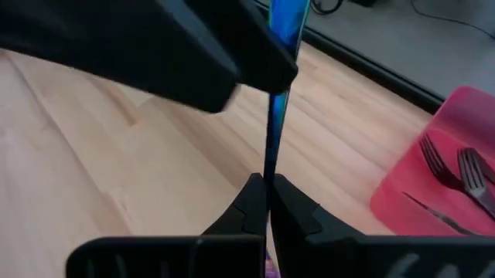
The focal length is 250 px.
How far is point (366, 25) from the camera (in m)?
1.950
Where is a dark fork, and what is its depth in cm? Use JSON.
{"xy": [472, 174], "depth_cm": 28.9}
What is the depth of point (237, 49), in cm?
9.0
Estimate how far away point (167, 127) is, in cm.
32.9
